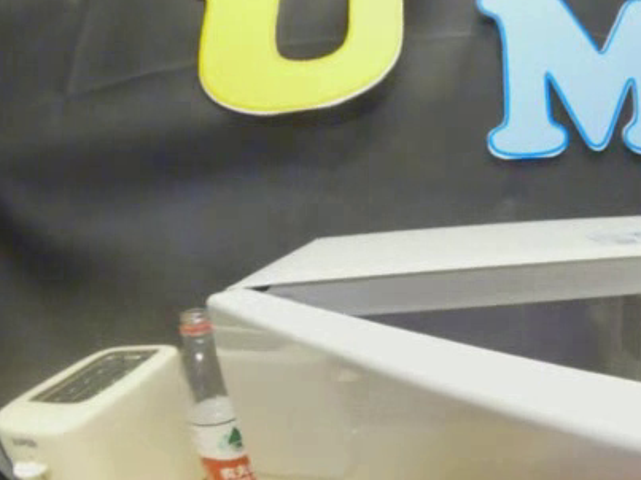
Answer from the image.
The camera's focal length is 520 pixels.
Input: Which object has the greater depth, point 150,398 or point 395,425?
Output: point 150,398
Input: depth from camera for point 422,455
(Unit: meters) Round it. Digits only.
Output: 0.17
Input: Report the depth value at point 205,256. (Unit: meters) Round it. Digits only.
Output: 0.73
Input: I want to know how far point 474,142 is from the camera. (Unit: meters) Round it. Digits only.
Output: 0.69
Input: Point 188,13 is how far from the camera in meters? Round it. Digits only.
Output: 0.73
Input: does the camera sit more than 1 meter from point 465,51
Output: no
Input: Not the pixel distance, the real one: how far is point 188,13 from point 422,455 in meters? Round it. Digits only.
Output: 0.80
